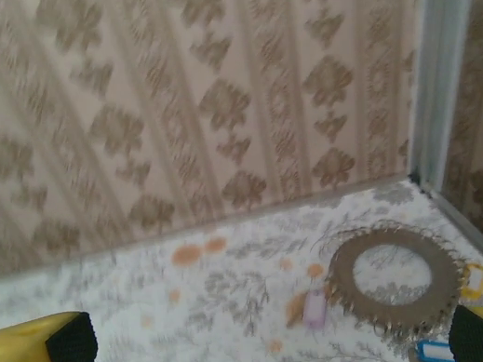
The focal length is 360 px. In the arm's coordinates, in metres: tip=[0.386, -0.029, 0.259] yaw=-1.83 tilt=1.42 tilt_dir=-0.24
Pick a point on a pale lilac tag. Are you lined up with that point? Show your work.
Pale lilac tag: pixel (314, 307)
Going straight down, the gripper lands: below the image
Gap right in the image ≈ 0.012 m
Gap up in the image ≈ 0.193 m
Image right, in the arm's axes = (cos(yaw), sin(yaw)) = (cos(-1.83), sin(-1.83)) = (-0.256, -0.967)
Image up, in the arm's axes = (-sin(yaw), cos(yaw)) = (0.967, -0.256)
Move = gap right · image right + gap up · image up = 0.012 · (-0.256, -0.967) + 0.193 · (0.967, -0.256) = (0.184, -0.061) m
New position = tip + move = (0.386, -0.029) + (0.184, -0.061) = (0.570, -0.090) m
Distance to move = √(0.184² + (-0.061)²) = 0.194 m
Lined up (within 0.02 m)? 0.194 ≥ 0.02, so no
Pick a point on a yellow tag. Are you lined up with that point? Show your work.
Yellow tag: pixel (471, 281)
Going straight down, the gripper lands: below the image
Gap right in the image ≈ 0.183 m
Gap up in the image ≈ 0.205 m
Image right, in the arm's axes = (cos(yaw), sin(yaw)) = (cos(-1.83), sin(-1.83)) = (-0.256, -0.967)
Image up, in the arm's axes = (-sin(yaw), cos(yaw)) = (0.967, -0.256)
Move = gap right · image right + gap up · image up = 0.183 · (-0.256, -0.967) + 0.205 · (0.967, -0.256) = (0.151, -0.229) m
New position = tip + move = (0.386, -0.029) + (0.151, -0.229) = (0.537, -0.258) m
Distance to move = √(0.151² + (-0.229)²) = 0.274 m
Lined up (within 0.02 m)? 0.274 ≥ 0.02, so no
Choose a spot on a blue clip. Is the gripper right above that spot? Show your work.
Blue clip: pixel (436, 351)
Going straight down, the gripper lands: below the image
Gap right in the image ≈ 0.117 m
Gap up in the image ≈ 0.131 m
Image right, in the arm's axes = (cos(yaw), sin(yaw)) = (cos(-1.83), sin(-1.83)) = (-0.256, -0.967)
Image up, in the arm's axes = (-sin(yaw), cos(yaw)) = (0.967, -0.256)
Move = gap right · image right + gap up · image up = 0.117 · (-0.256, -0.967) + 0.131 · (0.967, -0.256) = (0.097, -0.147) m
New position = tip + move = (0.386, -0.029) + (0.097, -0.147) = (0.483, -0.176) m
Distance to move = √(0.097² + (-0.147)²) = 0.176 m
Lined up (within 0.02 m)? 0.176 ≥ 0.02, so no
